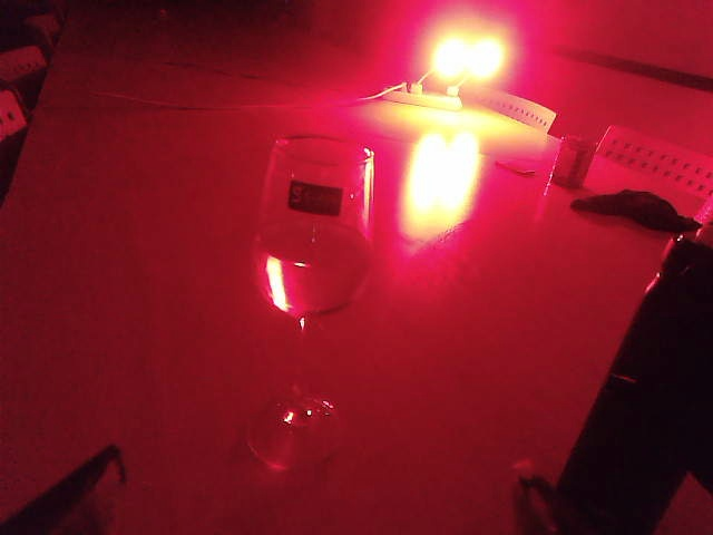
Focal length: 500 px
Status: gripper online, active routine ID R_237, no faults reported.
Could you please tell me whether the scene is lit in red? Yes, the whole scene is bathed in red light.
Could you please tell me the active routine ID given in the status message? The active routine ID is R_237.
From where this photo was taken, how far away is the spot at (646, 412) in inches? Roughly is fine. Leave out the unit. 11
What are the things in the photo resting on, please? A smooth, shiny tabletop
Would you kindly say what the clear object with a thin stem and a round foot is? It is a wine glass.
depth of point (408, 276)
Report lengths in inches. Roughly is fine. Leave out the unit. 25
